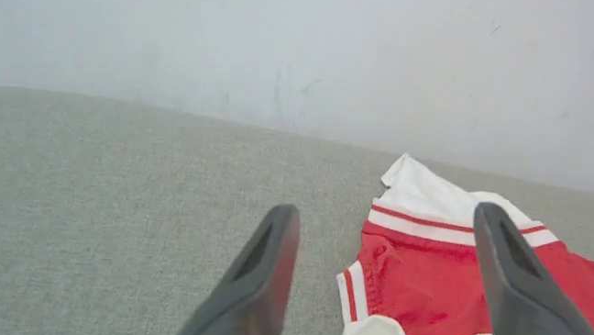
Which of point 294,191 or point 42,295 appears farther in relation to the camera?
point 294,191

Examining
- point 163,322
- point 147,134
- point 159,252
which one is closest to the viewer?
point 163,322

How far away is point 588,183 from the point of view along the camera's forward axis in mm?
636

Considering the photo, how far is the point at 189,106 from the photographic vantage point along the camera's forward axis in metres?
0.603

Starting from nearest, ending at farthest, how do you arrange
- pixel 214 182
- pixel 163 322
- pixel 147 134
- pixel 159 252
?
1. pixel 163 322
2. pixel 159 252
3. pixel 214 182
4. pixel 147 134

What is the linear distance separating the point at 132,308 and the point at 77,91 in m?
0.422

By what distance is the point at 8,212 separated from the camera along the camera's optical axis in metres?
0.307

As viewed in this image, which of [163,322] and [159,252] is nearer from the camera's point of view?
[163,322]

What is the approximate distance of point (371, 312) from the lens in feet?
0.836

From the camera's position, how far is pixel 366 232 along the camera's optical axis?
31.6cm

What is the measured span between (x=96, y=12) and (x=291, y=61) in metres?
0.213

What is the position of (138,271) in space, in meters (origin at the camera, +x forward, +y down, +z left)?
(0.275, 0.057, 0.084)

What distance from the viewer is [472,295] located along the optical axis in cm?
27.7

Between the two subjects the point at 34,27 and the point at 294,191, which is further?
the point at 34,27

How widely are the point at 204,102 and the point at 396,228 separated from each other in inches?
14.15

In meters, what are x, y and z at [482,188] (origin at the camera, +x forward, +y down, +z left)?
(0.423, 0.022, -0.181)

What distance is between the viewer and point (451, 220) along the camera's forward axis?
1.035 feet

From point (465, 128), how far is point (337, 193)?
30.9cm

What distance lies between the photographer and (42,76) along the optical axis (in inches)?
23.39

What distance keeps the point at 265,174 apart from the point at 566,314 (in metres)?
0.316

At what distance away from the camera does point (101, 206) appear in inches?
12.54

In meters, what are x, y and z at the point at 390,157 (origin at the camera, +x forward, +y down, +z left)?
(0.440, -0.010, -0.091)

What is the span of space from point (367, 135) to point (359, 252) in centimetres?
34.4
